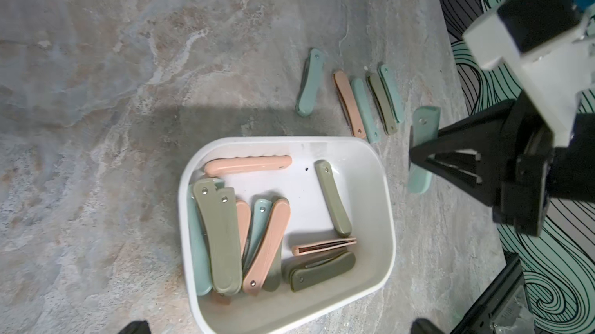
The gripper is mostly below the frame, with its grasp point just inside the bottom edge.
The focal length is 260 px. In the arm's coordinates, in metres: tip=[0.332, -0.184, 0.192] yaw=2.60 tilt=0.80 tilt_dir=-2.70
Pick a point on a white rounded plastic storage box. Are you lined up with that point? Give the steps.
White rounded plastic storage box: pixel (244, 323)
Going straight down, the gripper lands at: (198, 279)
Gap right in the image ≈ 0.047 m
Gap up in the image ≈ -0.042 m
Image right, in the arm's axes = (cos(yaw), sin(yaw)) = (cos(2.60), sin(2.60)) = (-0.857, 0.516)
Image up, in the arm's axes = (-sin(yaw), cos(yaw)) = (-0.516, -0.857)
Move = gap right × image right + gap up × image up = 0.047 × (-0.857, 0.516) + (-0.042) × (-0.516, -0.857) = (-0.019, 0.060) m
Target = tip + move = (0.332, -0.184) + (-0.019, 0.060) = (0.313, -0.124) m
Length of the move = √((-0.019)² + 0.060²) = 0.063 m
Lined up (within 0.02 m)? 0.063 ≥ 0.02, so no
